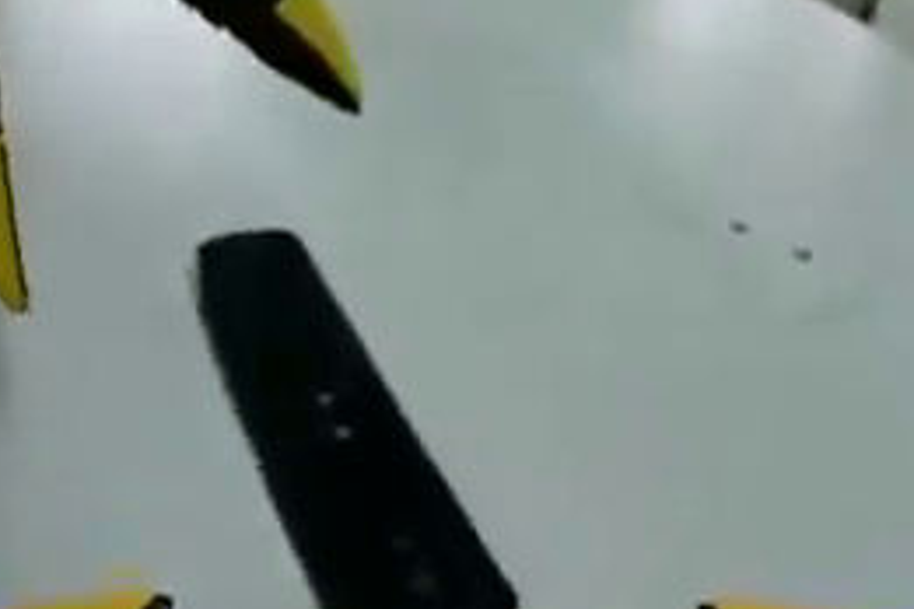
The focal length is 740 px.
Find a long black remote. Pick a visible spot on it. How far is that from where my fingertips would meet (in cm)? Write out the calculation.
Where the fingertips would meet: at (488, 546), depth ≈ 12.8 cm
Long black remote: at (407, 586), depth ≈ 15.4 cm
Forward = object depth − fingertip depth = 15.4 − 12.8 = 2.6 cm
Right of the fingertips ≈ -1.6 cm
Down from the fingertips ≈ 2.1 cm
Straight-line distance = √(forward² + right² + down²) = √(2.6² + (-1.6)² + 2.1²) = 3.7 cm
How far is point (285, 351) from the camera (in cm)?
20.7
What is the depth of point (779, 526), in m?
0.191
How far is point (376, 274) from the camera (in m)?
0.258
